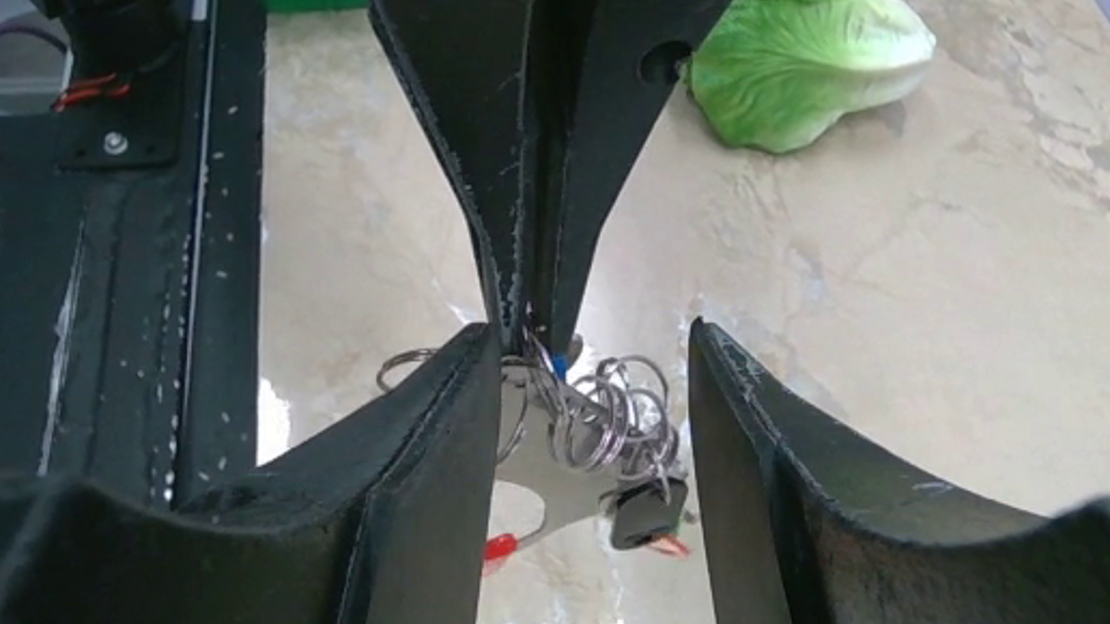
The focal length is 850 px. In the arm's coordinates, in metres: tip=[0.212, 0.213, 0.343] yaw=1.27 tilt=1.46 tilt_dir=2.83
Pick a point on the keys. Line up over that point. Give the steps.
Keys: at (566, 498)
Spot straight below the gripper: (564, 440)
Offset right in the image ~ 0.004 m
Offset up in the image ~ -0.003 m
Image right, in the arm's axes = (cos(yaw), sin(yaw)) = (cos(1.27), sin(1.27)) = (0.296, 0.955)
Image up, in the arm's axes = (-sin(yaw), cos(yaw)) = (-0.955, 0.296)
Move = offset right * image right + offset up * image up = 0.004 * (0.296, 0.955) + (-0.003) * (-0.955, 0.296) = (0.004, 0.003) m
Target = tip + move = (0.212, 0.213) + (0.004, 0.003) = (0.216, 0.216) m
Distance to move = sqrt(0.004**2 + 0.003**2) = 0.005 m
Lined up before the move (within 0.02 m)? 0.005 < 0.02, so yes
